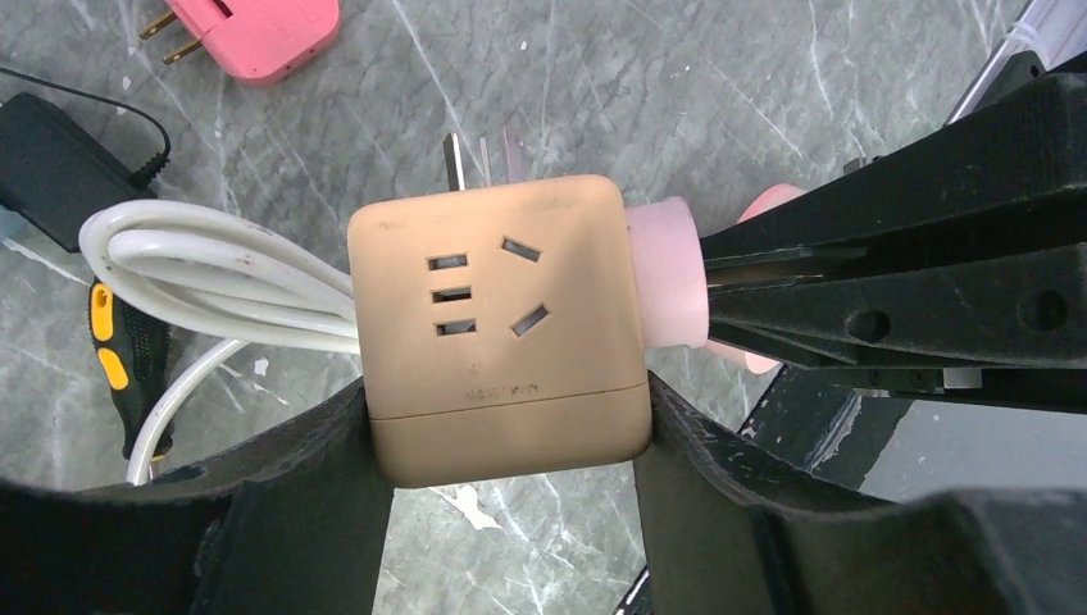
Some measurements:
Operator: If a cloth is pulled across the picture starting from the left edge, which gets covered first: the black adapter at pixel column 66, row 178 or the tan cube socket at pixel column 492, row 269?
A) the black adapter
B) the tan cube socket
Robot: A)
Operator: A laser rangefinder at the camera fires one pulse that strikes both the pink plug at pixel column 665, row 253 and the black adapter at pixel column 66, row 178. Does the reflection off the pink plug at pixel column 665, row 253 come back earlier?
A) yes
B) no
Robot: A)
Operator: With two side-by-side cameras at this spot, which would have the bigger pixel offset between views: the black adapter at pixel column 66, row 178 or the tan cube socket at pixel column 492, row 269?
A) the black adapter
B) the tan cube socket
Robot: B)
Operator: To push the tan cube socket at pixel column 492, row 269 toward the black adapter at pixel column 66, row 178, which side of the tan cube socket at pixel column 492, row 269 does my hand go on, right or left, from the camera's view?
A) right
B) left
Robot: A)
